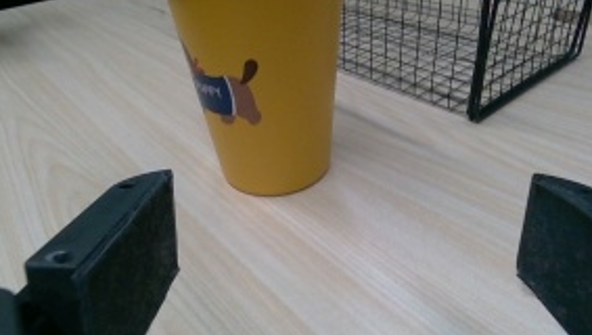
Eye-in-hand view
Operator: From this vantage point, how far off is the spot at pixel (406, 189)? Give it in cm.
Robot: 22.7 centimetres.
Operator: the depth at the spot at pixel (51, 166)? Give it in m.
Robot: 0.269 metres.
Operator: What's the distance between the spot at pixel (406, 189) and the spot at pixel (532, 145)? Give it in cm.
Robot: 8.3 centimetres.
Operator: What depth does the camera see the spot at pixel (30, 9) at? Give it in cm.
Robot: 58.6 centimetres.
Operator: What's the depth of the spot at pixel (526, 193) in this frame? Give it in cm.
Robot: 21.8 centimetres.
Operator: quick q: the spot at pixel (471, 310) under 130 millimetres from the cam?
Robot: No.
